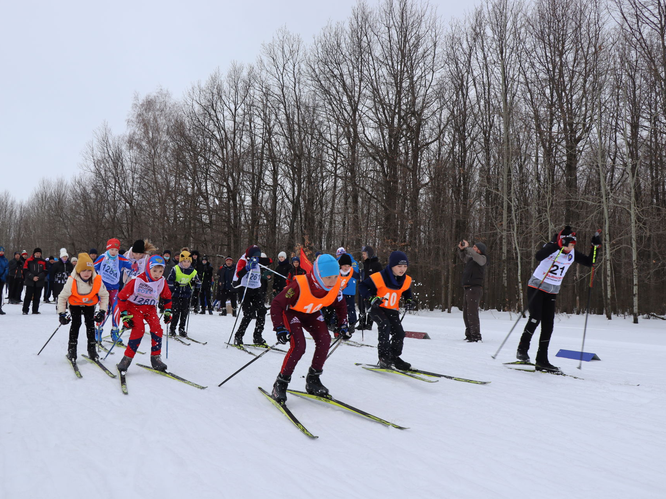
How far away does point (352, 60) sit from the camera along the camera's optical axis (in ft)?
79.6

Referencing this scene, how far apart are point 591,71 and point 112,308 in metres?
21.2

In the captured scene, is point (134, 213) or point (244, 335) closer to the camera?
point (244, 335)

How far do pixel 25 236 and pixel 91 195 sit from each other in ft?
97.5

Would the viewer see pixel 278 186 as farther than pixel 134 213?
No

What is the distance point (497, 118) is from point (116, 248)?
2078cm

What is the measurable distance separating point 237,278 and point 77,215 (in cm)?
3868

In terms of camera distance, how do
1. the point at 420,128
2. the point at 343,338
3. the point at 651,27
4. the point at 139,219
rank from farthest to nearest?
the point at 139,219
the point at 420,128
the point at 651,27
the point at 343,338

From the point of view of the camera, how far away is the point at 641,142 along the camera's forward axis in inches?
763

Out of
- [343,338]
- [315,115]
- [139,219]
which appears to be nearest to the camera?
[343,338]

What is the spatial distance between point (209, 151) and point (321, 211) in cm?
876

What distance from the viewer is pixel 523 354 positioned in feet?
23.9

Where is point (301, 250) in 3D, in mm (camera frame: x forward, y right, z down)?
(11316, -765, 15)

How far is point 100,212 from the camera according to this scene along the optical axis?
1576 inches

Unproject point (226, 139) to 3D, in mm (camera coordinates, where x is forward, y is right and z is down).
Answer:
(31017, -7099, -7307)

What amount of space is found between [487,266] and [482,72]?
33.9 feet

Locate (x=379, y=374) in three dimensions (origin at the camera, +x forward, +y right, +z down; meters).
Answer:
(6.64, 0.65, 1.76)

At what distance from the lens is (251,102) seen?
30.0 m

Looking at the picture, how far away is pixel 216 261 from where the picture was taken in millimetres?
29785

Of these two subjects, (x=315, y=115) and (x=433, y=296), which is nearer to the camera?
(x=433, y=296)

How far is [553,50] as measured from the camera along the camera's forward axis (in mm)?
21792

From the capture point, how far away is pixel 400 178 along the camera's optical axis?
21640mm

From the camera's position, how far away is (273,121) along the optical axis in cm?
2900
